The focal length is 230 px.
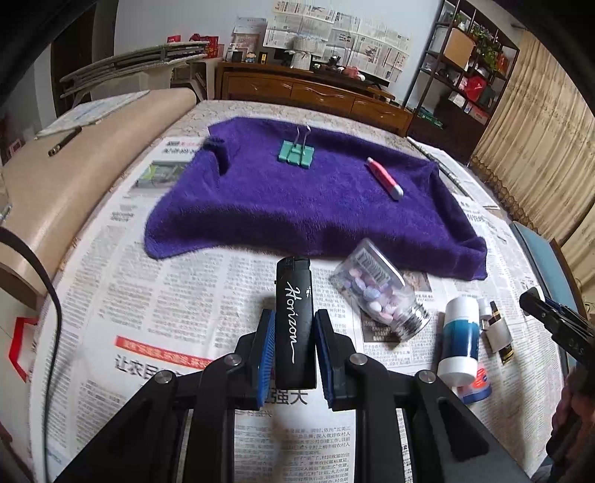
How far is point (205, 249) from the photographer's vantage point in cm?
17.6

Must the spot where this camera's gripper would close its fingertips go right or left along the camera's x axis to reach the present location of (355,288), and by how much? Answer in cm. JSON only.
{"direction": "right", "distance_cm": 4.5}

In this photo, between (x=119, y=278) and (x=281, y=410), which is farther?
(x=119, y=278)

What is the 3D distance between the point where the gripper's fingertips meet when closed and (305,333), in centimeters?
2.1

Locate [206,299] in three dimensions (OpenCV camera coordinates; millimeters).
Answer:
(-62, 29, 152)

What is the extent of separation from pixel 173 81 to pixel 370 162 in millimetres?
2046

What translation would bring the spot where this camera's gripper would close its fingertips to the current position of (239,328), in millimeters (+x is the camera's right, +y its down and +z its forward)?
(-36, 12, 14)

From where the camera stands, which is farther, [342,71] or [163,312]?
[342,71]

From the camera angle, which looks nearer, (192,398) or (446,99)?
(192,398)

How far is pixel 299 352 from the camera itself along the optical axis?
10.7 centimetres

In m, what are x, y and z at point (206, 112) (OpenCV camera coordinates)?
(-0.177, -0.298, 0.372)

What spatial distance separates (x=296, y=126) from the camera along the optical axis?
11.41 inches

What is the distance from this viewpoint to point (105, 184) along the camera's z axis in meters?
0.191

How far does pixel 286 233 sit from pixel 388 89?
248.0cm

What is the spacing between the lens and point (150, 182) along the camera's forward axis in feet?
0.710

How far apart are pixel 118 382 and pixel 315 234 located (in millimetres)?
180

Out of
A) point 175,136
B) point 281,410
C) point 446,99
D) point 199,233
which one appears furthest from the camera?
point 446,99

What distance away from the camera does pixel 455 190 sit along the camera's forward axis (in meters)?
0.381

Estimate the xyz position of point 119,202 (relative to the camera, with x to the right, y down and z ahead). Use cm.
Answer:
(-19.0, -6.1, 19.0)

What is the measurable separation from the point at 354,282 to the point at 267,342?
93mm

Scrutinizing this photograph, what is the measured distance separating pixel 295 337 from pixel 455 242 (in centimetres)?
25.8

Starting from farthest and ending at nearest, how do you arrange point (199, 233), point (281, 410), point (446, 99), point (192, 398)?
point (446, 99) > point (199, 233) > point (281, 410) > point (192, 398)

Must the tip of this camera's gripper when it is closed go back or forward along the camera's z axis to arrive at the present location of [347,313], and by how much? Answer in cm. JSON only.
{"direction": "forward", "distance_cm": 3.6}

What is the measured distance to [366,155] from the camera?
31.5cm

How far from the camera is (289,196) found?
23.0 cm

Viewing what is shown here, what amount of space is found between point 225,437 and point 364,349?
131mm

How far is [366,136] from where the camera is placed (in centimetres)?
42.2
